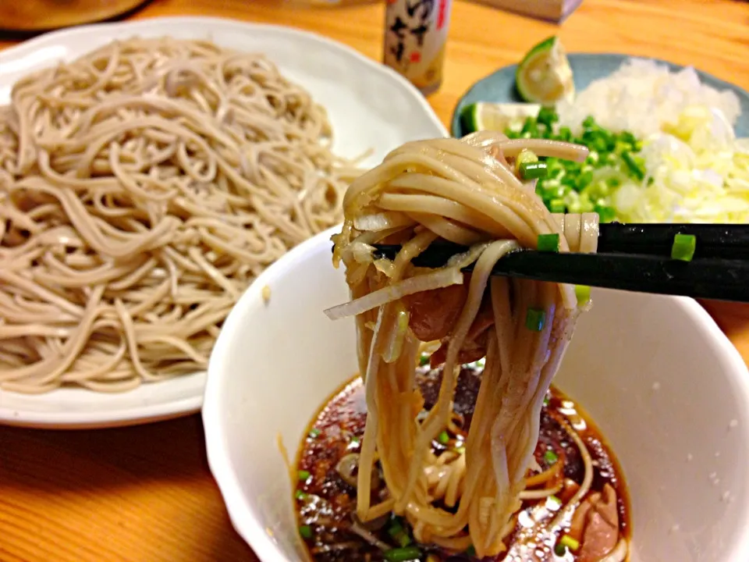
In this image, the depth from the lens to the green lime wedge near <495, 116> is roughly 15.8 in.
